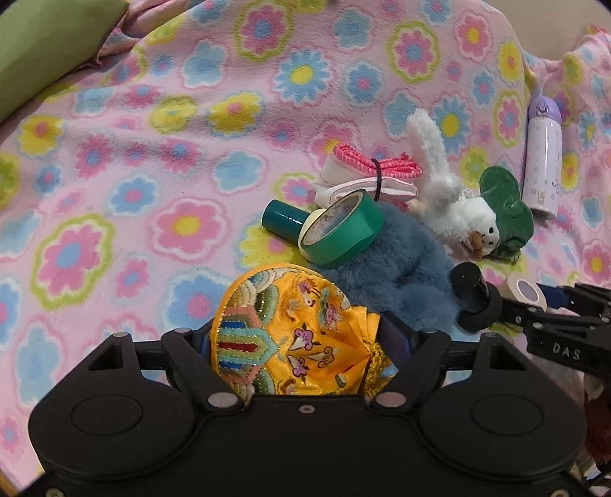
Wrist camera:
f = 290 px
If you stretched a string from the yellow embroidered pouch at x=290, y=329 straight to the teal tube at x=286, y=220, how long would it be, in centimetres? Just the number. 10.1
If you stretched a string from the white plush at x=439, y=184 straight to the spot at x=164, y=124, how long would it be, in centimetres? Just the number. 26.2
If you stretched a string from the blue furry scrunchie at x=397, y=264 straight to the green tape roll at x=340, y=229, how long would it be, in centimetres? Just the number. 4.2
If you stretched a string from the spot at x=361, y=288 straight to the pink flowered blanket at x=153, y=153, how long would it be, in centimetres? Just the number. 22.1
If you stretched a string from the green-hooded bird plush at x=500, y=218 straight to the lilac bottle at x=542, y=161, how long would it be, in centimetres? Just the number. 20.8
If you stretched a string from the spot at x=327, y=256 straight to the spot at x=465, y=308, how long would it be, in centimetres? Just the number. 10.8
